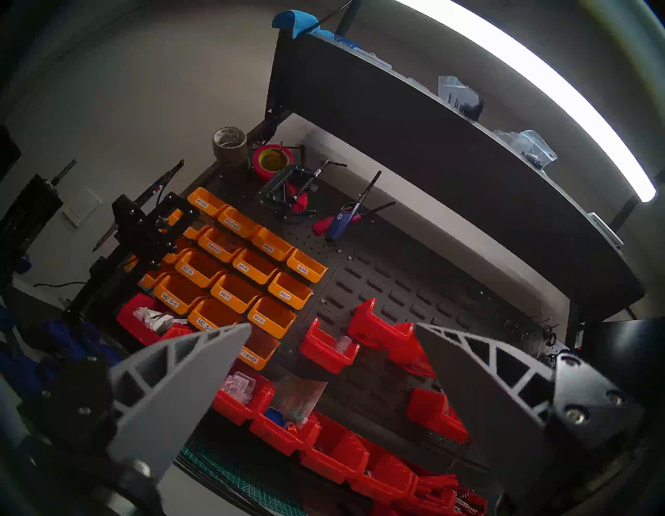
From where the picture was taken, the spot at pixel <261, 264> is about 64.3 cm away.
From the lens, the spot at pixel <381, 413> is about 59.7 cm away.
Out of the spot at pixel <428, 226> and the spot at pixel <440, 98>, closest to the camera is the spot at pixel <440, 98>.
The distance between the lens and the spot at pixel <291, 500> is 39.0 cm.
